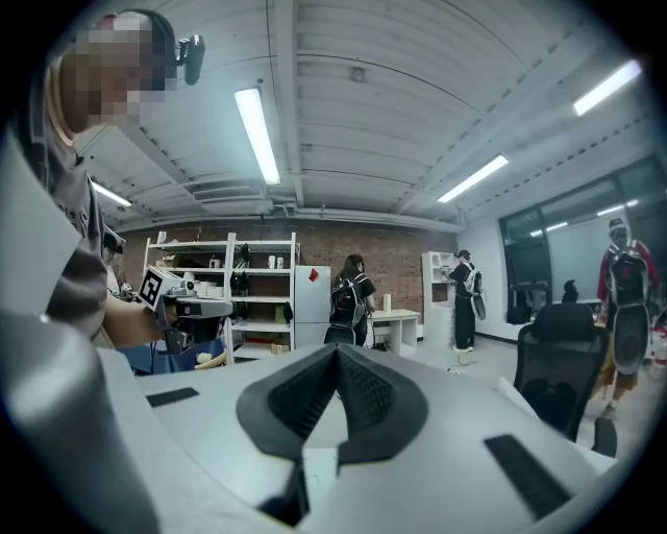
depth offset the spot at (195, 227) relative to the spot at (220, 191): 59 cm
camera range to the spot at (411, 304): 312 cm
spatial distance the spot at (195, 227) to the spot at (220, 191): 137 cm
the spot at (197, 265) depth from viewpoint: 221 cm
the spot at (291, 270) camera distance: 220 cm
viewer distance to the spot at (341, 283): 147 cm
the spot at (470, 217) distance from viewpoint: 303 cm
